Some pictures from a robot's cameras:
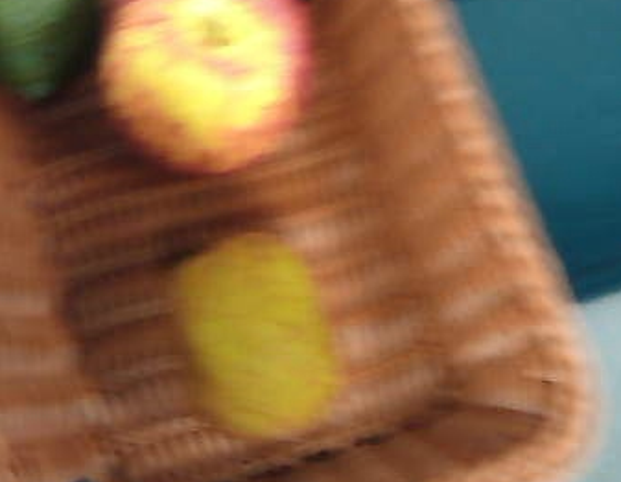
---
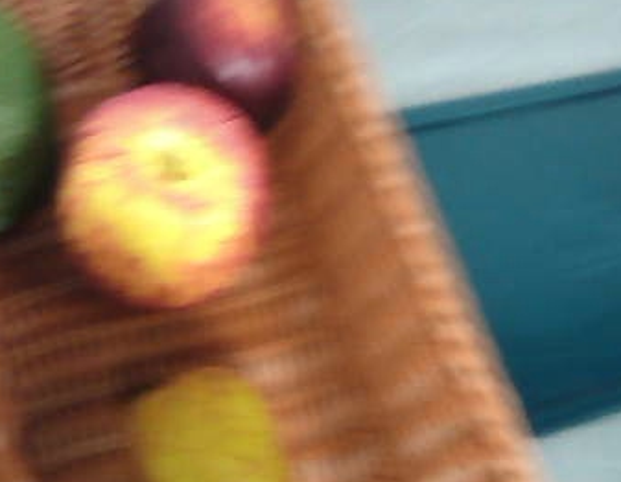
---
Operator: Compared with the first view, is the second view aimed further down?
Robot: No.
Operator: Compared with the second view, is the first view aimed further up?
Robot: No.
